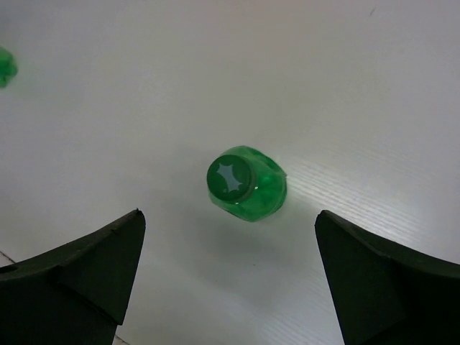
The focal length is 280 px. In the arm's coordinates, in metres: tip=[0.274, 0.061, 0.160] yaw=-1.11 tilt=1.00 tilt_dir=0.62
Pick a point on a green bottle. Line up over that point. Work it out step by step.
Green bottle: at (246, 182)
Going straight down, the gripper lands at: (250, 215)
Error right in the image ≈ 0.006 m
Error up in the image ≈ 0.019 m
Image right, in the arm's axes = (cos(yaw), sin(yaw)) = (cos(-1.11), sin(-1.11)) = (0.445, -0.896)
Image up, in the arm's axes = (-sin(yaw), cos(yaw)) = (0.896, 0.445)
Move = error right × image right + error up × image up = 0.006 × (0.445, -0.896) + 0.019 × (0.896, 0.445) = (0.020, 0.003) m
Goal = tip + move = (0.274, 0.061) + (0.020, 0.003) = (0.294, 0.064) m
Length of the move = √(0.020² + 0.003²) = 0.02022 m
Lined up already (within 0.02 m)? 0.02022 ≥ 0.02, so no
